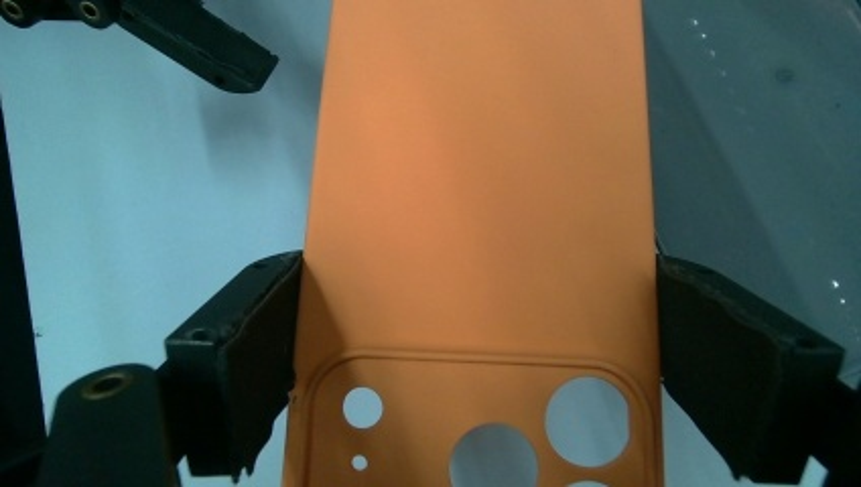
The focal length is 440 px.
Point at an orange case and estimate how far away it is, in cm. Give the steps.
Location: (480, 276)
Edge pixels: (307, 243), (652, 243)
Span in the image = 652 - 307 = 345 px
True span ≈ 6.5 cm
Distance from the camera = focal length * true span / span in the image = 440 * 6.5 / 345 = 8.3 cm
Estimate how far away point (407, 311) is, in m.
0.08
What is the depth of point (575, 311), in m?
0.08
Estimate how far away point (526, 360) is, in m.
0.08
